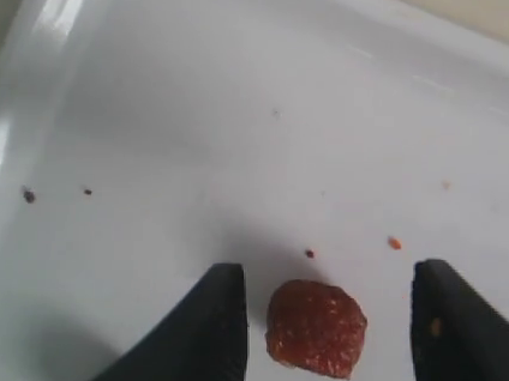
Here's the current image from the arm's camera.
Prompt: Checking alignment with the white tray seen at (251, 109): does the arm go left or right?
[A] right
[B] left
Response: [B] left

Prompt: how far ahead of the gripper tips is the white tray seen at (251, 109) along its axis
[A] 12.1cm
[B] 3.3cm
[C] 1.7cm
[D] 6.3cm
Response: [D] 6.3cm

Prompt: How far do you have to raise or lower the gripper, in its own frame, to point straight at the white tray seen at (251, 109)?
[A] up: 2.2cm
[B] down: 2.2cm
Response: [A] up: 2.2cm

